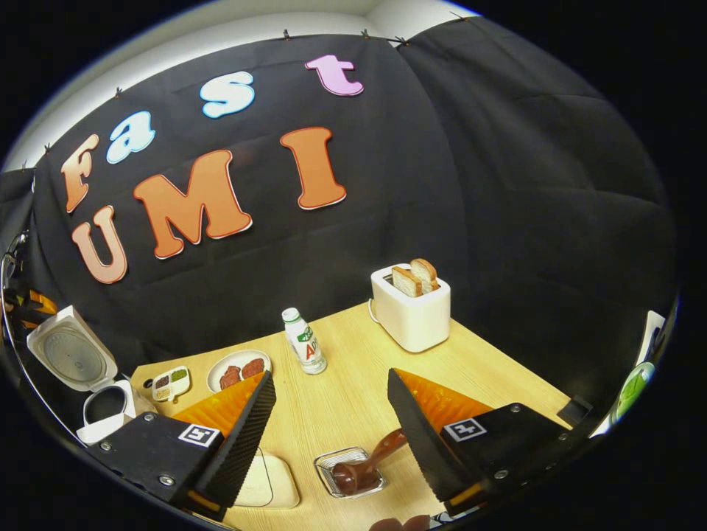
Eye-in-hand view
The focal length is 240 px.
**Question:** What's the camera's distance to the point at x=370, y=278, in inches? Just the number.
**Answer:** 34.2

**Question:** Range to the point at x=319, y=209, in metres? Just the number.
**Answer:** 0.739

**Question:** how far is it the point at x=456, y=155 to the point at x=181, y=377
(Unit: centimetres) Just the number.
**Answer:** 135.7

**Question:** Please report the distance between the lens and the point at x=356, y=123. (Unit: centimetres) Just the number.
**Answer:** 69.1

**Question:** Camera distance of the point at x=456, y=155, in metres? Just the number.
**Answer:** 0.808

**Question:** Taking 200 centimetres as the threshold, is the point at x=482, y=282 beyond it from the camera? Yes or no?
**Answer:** no

